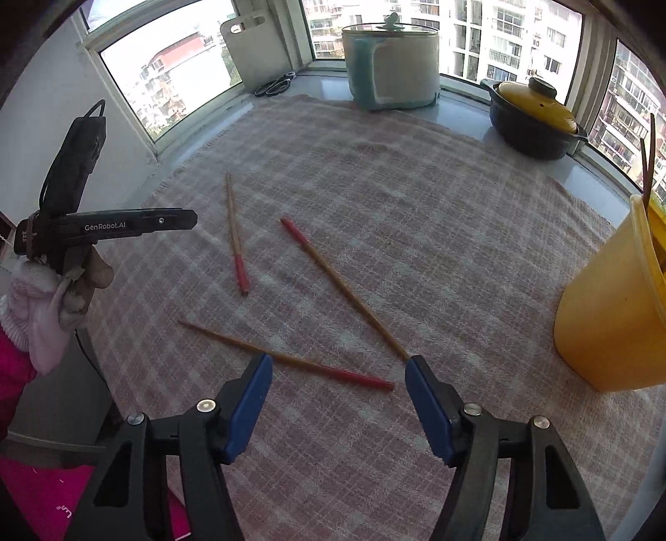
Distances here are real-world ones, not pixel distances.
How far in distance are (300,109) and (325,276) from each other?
36.4 cm

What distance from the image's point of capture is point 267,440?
17.9 cm

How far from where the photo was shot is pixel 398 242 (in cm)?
23.7

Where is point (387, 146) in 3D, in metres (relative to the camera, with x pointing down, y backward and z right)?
(-0.192, -0.301, 0.071)

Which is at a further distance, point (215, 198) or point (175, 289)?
point (215, 198)

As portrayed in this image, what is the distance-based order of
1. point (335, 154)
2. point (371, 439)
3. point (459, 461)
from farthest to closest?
point (335, 154), point (371, 439), point (459, 461)

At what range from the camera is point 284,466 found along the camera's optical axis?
16.8 centimetres

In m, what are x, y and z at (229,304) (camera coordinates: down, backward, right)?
(0.014, -0.237, -0.104)

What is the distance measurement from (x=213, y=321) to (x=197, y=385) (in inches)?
2.60

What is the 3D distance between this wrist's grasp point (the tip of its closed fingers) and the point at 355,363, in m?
0.073

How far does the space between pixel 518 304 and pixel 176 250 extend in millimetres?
390

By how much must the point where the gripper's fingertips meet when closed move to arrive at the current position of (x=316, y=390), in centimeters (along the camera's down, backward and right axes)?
(4.4, -6.3, -1.6)

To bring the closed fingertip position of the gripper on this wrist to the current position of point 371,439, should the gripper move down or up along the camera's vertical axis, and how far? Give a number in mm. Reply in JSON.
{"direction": "down", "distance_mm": 78}

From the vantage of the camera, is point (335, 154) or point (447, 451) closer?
point (447, 451)

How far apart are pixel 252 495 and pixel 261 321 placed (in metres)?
0.162

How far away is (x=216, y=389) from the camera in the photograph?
0.665 ft

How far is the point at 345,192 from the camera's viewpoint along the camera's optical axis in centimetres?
27.4

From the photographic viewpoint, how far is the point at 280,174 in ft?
1.005

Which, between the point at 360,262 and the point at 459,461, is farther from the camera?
the point at 360,262

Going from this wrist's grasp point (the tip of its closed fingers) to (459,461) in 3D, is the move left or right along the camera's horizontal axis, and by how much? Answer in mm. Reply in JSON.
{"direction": "right", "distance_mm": 37}

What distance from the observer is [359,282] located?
0.226 meters

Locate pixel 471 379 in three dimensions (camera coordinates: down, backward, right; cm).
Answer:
(7.2, -17.5, 11.0)

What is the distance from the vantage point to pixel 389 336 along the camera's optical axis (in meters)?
0.198

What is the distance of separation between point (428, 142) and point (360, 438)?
360 millimetres

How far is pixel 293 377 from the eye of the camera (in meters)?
0.199

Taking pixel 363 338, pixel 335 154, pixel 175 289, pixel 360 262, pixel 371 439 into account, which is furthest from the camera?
pixel 335 154

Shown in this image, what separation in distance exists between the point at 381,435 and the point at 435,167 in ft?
0.974
